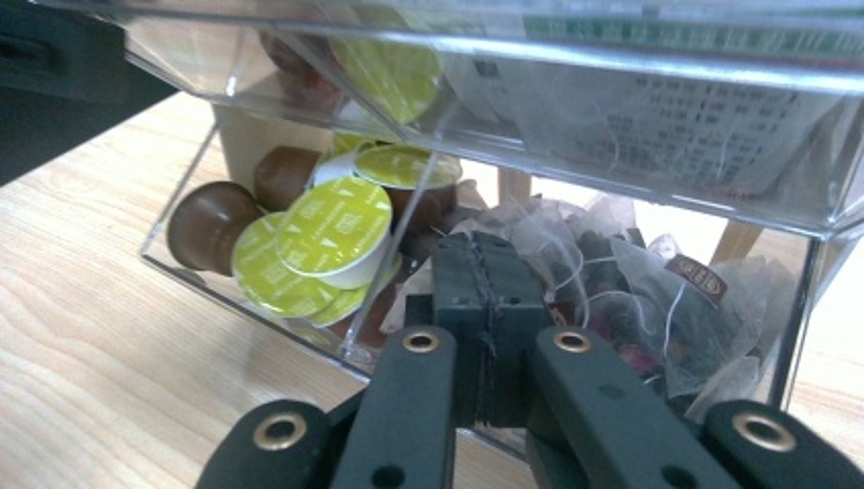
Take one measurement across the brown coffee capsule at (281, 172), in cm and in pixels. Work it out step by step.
Real span ≈ 3.8 cm
Opposite edges: (265, 208), (294, 147)
Span in pixels = √((294 − 265)² + (208 − 147)²) = 68 px
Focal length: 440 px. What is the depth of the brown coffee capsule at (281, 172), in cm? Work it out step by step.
Distance from the camera = focal length × real span ÷ span in pixels = 440 × 3.8 ÷ 68 = 24.6 cm
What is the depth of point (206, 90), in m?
0.201
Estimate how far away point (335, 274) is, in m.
0.179
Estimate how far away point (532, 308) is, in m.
0.078
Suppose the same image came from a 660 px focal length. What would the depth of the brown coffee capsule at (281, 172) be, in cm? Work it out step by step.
Distance from the camera = focal length × real span ÷ span in pixels = 660 × 3.8 ÷ 68 = 36.9 cm
